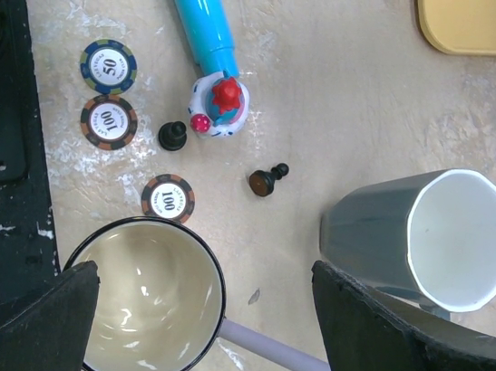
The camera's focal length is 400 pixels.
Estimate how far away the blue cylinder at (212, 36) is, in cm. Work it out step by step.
Real size ≈ 3.1 cm
Edge pixels: (189, 44), (230, 30)
Size in the image = sqrt((230 - 189)^2 + (44 - 30)^2) = 43 px
Depth = focal length * real size / size in the image = 400 * 3.1 / 43 = 28.8 cm
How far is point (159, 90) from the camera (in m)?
0.293
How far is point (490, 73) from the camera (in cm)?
38.0
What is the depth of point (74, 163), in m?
0.277
